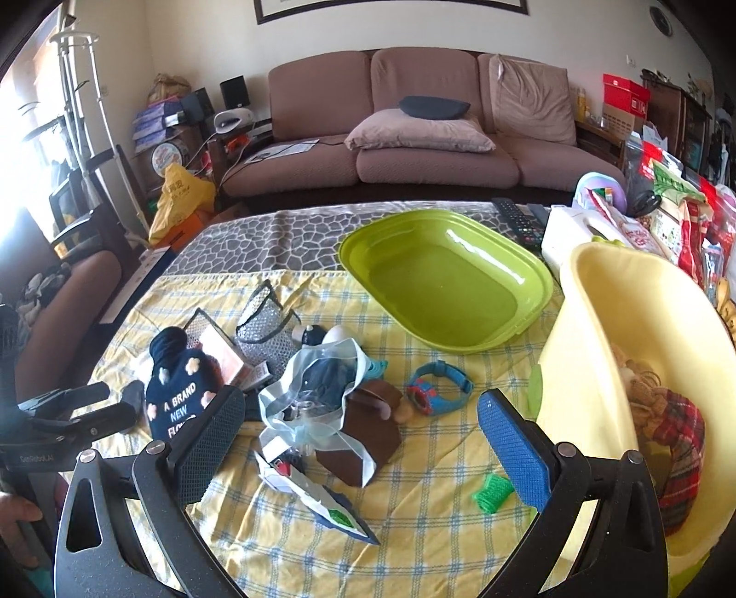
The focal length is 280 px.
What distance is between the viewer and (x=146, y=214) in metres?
1.05

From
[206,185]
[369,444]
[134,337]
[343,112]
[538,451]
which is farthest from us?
[343,112]

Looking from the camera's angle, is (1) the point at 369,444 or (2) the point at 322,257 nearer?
(1) the point at 369,444

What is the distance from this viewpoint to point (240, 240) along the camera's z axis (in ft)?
1.81

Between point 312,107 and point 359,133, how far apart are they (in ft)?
2.14

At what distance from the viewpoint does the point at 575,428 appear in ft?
0.43

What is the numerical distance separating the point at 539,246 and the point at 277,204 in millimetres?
1010

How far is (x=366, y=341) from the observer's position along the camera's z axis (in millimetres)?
328

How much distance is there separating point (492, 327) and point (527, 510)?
21.5 centimetres

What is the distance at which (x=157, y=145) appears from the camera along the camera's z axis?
3.874ft

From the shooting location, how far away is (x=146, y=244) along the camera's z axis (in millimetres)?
1011

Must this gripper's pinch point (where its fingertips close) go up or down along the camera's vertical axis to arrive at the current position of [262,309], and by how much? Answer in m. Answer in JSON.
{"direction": "up", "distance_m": 0.033}

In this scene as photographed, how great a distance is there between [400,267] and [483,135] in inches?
28.05

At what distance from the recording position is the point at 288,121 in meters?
1.33

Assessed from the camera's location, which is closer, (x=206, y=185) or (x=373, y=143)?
(x=373, y=143)

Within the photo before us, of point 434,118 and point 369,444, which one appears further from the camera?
point 434,118

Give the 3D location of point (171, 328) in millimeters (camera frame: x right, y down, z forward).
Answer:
(-238, 29, 299)

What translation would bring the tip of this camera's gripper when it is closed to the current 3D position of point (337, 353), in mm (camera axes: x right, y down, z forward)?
(-22, 7, 122)

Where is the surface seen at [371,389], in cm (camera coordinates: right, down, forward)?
(0.9, 7.0, 23.0)

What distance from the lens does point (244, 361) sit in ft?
0.91

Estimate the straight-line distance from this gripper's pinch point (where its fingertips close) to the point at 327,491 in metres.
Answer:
0.14

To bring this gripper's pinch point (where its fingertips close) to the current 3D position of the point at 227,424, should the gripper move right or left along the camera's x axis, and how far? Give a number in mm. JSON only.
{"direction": "left", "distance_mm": 51}

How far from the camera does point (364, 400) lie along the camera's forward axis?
0.23 m

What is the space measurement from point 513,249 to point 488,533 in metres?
0.34

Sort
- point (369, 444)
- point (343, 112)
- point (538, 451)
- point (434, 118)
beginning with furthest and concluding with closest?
point (343, 112) → point (434, 118) → point (369, 444) → point (538, 451)

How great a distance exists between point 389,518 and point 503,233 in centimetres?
48.0

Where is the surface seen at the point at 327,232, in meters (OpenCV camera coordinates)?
(-0.063, -0.140, 0.526)
